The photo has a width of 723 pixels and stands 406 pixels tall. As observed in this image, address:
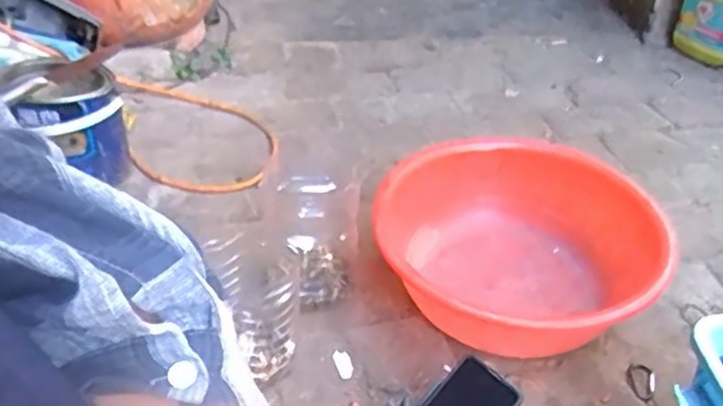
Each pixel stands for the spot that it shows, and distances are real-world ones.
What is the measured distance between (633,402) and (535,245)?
27.8cm

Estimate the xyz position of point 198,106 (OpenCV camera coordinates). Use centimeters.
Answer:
(-29.4, -17.4, 129.6)

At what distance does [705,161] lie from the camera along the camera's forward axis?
1.154m

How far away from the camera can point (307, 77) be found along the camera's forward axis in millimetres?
1406

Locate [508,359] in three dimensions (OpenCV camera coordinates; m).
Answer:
(0.180, 0.191, 0.803)

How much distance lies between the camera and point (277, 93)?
1332 millimetres

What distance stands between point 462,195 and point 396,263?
251mm

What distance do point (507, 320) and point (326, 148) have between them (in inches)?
21.62

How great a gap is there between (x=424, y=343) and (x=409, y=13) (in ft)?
3.474

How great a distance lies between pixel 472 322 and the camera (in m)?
0.724

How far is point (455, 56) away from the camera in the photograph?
1477 millimetres

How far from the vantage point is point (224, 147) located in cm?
126.8

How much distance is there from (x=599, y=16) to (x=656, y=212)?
949 mm

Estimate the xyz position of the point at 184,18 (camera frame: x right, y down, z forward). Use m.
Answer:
(-0.343, -0.361, 1.412)

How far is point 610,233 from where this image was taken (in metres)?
0.903

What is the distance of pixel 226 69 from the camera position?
4.686ft

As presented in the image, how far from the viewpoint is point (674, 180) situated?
3.701 feet

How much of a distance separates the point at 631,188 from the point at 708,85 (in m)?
0.659
